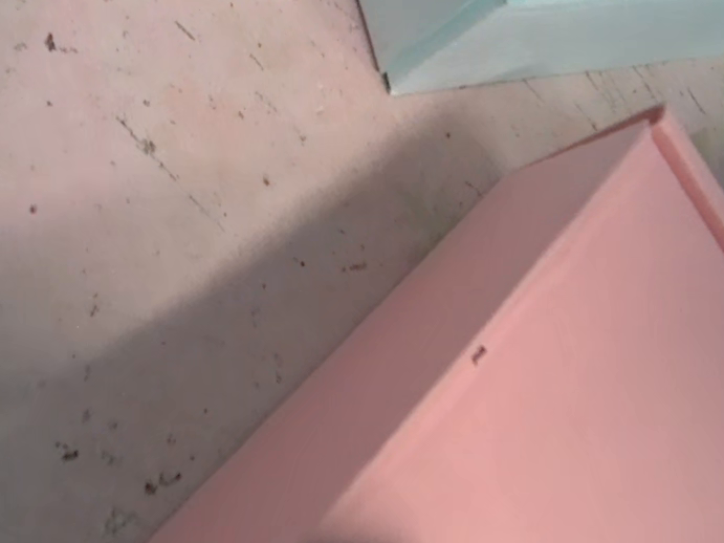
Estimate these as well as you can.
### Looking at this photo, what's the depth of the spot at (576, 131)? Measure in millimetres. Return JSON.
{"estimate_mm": 209}

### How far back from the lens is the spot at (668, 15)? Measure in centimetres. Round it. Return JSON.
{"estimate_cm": 19}

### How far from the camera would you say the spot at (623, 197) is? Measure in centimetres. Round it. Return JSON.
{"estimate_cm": 15}

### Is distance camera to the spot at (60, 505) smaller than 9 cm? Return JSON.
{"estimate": false}

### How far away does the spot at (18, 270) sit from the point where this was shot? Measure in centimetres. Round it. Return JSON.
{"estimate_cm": 12}

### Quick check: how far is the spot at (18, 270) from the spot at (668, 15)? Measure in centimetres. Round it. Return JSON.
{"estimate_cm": 17}

